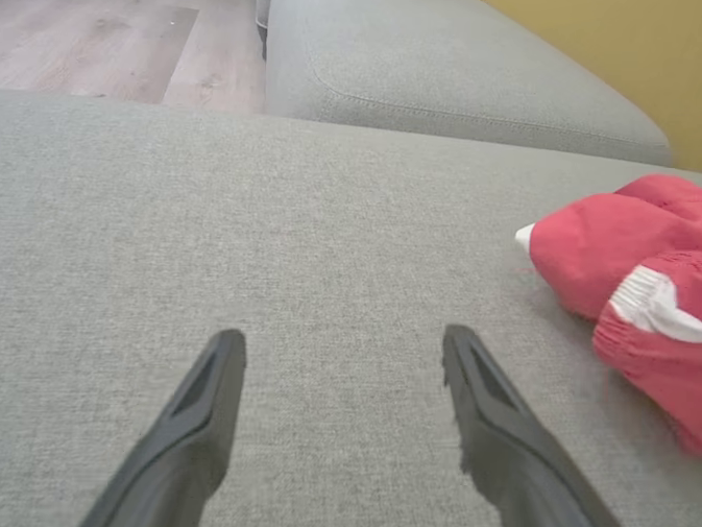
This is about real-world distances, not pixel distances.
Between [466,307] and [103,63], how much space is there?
63.54 inches

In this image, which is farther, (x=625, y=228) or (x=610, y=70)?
(x=610, y=70)

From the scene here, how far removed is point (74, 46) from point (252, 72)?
54.9cm

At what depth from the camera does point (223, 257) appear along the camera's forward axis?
249 mm

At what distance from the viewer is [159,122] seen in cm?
37.4

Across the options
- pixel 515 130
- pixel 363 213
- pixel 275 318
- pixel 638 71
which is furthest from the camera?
pixel 638 71

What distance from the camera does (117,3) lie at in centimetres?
207.1

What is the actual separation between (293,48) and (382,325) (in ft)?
2.373

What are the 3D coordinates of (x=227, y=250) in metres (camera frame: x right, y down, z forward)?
(-0.061, -0.006, 0.254)

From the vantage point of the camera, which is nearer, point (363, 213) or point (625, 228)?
point (625, 228)

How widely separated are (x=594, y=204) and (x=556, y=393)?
0.093m

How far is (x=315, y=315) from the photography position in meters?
0.228

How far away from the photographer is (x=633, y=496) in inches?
7.42

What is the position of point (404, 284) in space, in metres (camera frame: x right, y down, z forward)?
(0.027, 0.011, 0.256)

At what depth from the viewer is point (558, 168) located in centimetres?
42.7

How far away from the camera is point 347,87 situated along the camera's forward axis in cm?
66.1

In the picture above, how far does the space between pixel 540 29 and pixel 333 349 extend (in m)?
1.271

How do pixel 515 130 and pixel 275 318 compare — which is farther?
pixel 515 130

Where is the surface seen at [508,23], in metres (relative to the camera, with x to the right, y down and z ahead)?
(0.325, -0.495, 1.085)

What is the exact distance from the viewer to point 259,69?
5.690 ft

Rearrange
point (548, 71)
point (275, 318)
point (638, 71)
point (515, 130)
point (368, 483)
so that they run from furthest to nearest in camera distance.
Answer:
point (638, 71)
point (548, 71)
point (515, 130)
point (275, 318)
point (368, 483)

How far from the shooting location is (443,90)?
0.682m

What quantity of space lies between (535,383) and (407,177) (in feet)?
0.594
